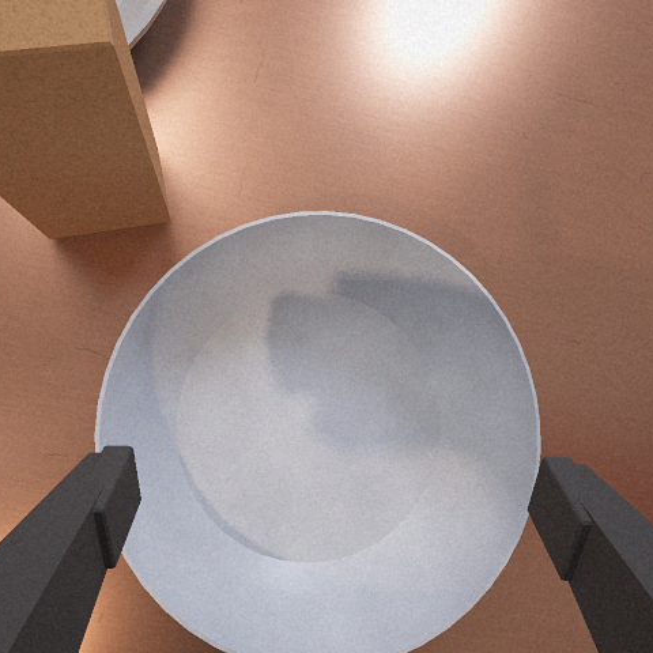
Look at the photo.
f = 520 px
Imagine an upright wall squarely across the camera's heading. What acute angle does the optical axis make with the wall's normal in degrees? 77
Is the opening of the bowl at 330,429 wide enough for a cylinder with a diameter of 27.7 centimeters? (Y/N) N
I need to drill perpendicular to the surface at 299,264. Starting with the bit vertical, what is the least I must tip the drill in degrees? 46
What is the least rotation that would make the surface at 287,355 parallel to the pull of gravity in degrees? 90
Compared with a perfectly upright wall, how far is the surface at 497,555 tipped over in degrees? 4
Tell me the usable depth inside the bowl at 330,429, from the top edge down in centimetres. 4.1
